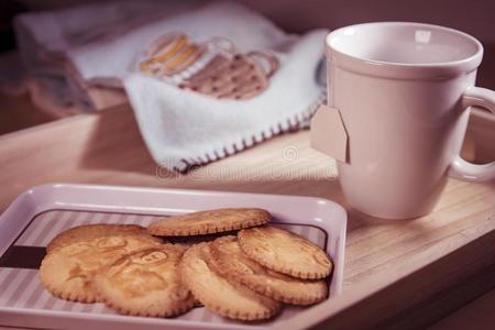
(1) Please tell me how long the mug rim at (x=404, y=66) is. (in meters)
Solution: About 0.08 meters, I think.
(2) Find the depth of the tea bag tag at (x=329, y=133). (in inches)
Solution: 22 inches.
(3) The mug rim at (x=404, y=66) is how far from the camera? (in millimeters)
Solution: It's 509 millimeters away.
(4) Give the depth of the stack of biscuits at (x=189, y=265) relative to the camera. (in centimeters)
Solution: Roughly 49 centimeters from the viewpoint.
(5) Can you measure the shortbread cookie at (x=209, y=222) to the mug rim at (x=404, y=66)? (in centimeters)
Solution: Close to 13 centimeters.
